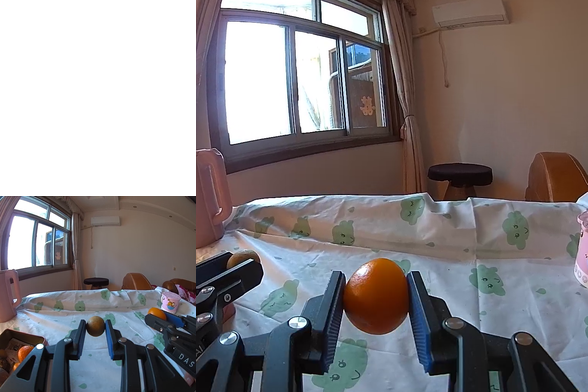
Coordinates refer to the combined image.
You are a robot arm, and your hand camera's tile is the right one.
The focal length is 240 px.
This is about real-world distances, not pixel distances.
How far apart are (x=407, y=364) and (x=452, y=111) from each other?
2.513m

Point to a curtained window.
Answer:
(301, 75)

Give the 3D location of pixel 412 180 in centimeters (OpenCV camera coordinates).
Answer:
(20.9, -16.5, 241.1)

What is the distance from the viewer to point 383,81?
218.5 cm

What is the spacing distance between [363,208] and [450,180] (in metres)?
1.690

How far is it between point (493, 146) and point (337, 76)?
1.610m

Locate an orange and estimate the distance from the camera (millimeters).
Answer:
(375, 296), 98 millimeters

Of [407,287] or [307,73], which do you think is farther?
[307,73]

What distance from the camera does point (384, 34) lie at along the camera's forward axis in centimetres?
207.5

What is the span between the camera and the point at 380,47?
6.858 ft

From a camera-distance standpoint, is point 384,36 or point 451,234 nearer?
point 451,234

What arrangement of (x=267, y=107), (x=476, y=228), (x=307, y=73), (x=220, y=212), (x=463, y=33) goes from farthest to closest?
1. (x=463, y=33)
2. (x=307, y=73)
3. (x=267, y=107)
4. (x=220, y=212)
5. (x=476, y=228)

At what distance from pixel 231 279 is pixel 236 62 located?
153.3cm

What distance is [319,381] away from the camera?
0.142 m

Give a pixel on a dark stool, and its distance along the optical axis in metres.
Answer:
[460, 177], 1.952 metres

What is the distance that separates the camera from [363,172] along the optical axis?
1988 millimetres

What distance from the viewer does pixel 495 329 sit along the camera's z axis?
0.611 ft

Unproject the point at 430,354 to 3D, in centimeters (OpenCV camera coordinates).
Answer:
(1.4, 5.1, 6.4)

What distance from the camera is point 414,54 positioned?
2.371m

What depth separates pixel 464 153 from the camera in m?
2.407
